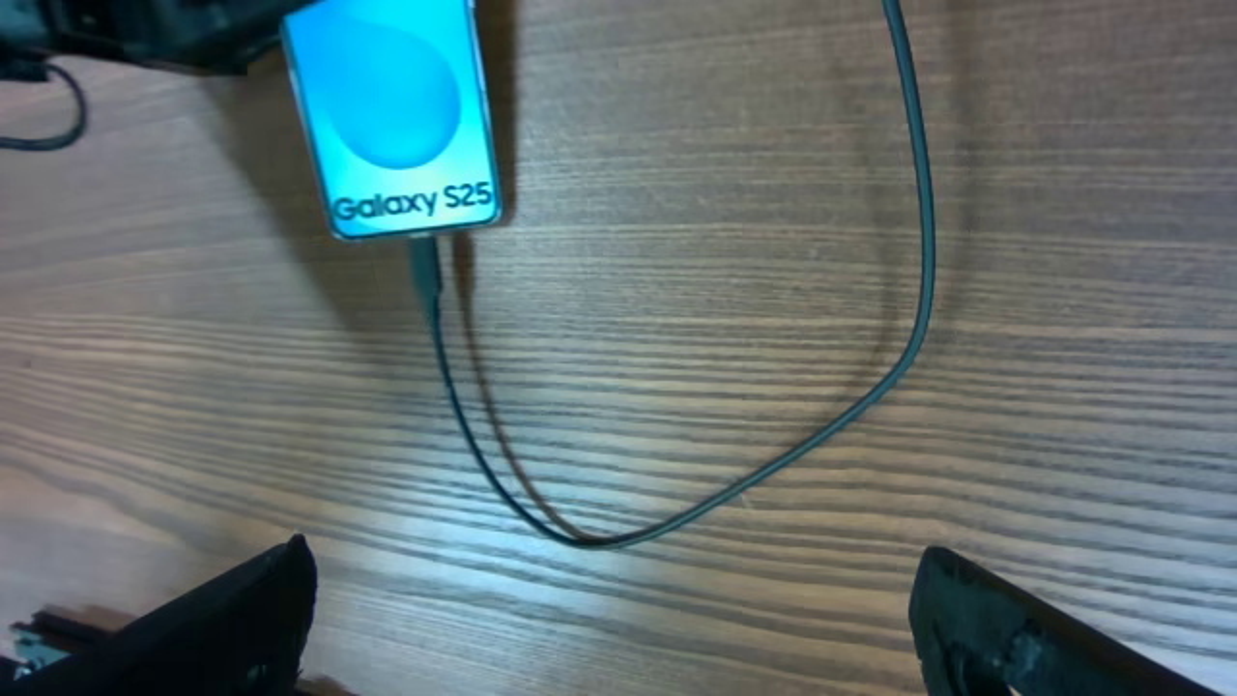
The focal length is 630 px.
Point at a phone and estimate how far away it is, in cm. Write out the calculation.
Position in the image: (383, 55)
Edge pixels: (307, 127), (486, 100)
Apparent span = √((486 - 307)² + (127 - 100)²) = 181 px
Physical span ≈ 7.1 cm
Depth = focal length · physical span / apparent span = 630 · 7.1 / 181 = 24.7 cm
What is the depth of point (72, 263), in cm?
37.6
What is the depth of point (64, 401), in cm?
40.8
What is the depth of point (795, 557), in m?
0.245
